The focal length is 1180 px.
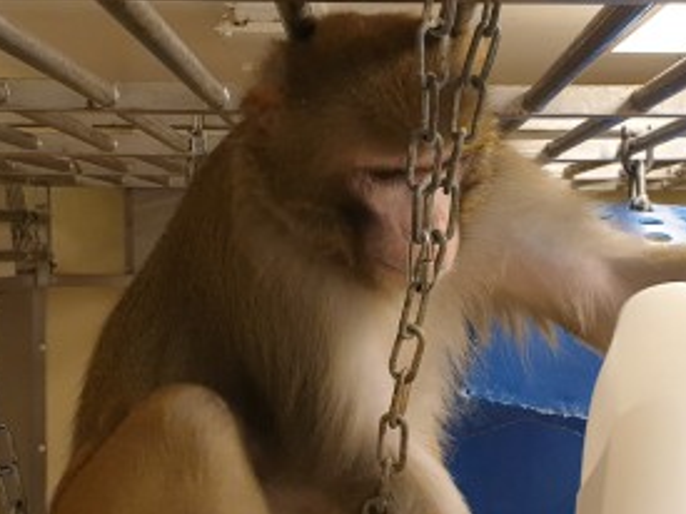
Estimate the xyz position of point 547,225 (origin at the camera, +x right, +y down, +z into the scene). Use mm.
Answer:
(281, -42, 1608)

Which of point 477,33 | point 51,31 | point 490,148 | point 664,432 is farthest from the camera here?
point 51,31

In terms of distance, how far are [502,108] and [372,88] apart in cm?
43

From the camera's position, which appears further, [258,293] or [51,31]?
[51,31]

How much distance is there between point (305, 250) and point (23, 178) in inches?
81.5

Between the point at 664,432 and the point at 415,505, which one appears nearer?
the point at 664,432

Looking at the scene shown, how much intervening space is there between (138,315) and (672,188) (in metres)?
2.62

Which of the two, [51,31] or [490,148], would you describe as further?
[51,31]

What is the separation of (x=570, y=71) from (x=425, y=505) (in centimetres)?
52

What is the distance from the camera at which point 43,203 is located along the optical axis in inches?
166

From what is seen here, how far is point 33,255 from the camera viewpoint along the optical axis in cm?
408

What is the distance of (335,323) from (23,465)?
312 centimetres

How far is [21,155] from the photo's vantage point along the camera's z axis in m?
2.50

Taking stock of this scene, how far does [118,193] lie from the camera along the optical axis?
15.1 ft

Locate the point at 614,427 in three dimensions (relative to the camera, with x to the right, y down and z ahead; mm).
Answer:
(159, 100, 676)

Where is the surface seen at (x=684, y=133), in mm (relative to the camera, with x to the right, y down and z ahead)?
(626, -225, 2145)

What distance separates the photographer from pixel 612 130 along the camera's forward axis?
2.21m

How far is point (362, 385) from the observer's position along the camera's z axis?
4.53 ft

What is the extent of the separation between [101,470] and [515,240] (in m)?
0.64

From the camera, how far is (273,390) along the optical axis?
1463 mm

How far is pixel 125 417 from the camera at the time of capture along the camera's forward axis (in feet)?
4.60

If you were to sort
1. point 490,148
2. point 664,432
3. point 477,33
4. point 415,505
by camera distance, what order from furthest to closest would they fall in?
point 490,148 → point 415,505 → point 477,33 → point 664,432

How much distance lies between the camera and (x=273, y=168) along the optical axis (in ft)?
4.81
